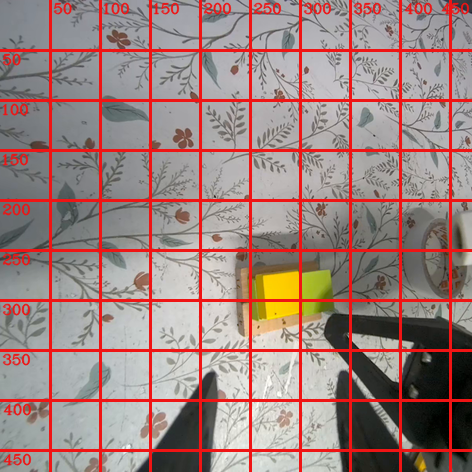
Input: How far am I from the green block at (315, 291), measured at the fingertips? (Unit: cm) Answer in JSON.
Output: {"answer_cm": 11.7}
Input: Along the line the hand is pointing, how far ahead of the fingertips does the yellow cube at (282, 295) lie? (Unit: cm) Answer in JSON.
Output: {"answer_cm": 9.3}
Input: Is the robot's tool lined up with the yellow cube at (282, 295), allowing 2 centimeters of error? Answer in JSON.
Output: {"answer": false}
